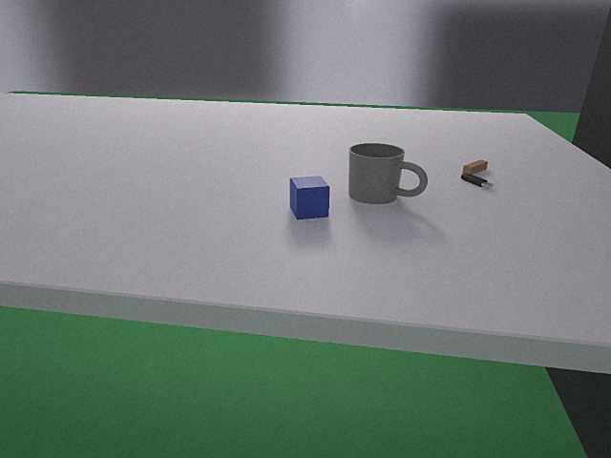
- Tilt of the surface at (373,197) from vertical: 3 deg
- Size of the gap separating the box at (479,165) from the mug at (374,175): 149 millimetres
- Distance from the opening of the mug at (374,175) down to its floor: 59 millimetres
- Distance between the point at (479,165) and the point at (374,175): 237 millimetres
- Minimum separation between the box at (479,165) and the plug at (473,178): 14 millimetres
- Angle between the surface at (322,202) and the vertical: 0 deg
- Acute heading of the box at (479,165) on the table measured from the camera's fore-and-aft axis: 49 deg
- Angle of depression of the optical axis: 26 deg
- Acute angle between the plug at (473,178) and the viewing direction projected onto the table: 28 deg
